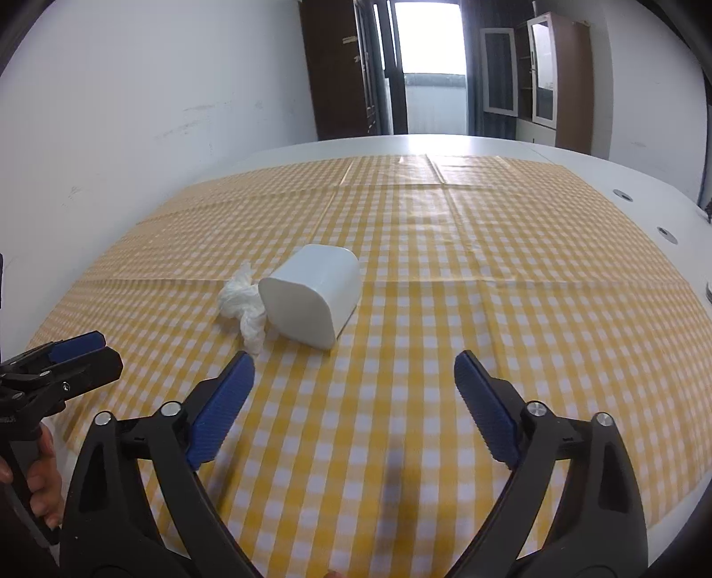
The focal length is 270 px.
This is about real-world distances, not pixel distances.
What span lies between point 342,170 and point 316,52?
200.7 centimetres

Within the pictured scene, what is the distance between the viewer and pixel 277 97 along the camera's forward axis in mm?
1395

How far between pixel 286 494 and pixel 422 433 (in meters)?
0.092

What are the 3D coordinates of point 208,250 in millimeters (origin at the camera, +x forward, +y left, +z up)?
(368, 219, 51)

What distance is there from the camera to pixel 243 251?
349 mm

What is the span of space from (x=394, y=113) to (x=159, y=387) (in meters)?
3.465

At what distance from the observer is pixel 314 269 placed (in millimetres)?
193

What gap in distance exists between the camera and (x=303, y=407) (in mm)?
172

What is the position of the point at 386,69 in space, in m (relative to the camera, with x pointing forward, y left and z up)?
(2.466, -0.367, 2.526)

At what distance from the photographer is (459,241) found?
0.306 metres

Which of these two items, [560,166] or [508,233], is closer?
[508,233]

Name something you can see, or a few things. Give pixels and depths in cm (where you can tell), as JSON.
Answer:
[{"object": "white table", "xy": [645, 195]}, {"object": "bright doorway", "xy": [426, 67], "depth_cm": 245.6}, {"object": "cup", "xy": [313, 295], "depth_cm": 17.6}, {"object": "tissue", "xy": [242, 307], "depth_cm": 21.7}]

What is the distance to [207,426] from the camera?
0.070 m

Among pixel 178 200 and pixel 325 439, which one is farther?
pixel 178 200

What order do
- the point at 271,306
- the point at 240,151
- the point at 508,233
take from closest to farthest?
the point at 271,306 < the point at 508,233 < the point at 240,151

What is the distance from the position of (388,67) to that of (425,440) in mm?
3521

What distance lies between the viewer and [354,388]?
0.180 meters

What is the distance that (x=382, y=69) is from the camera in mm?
2386
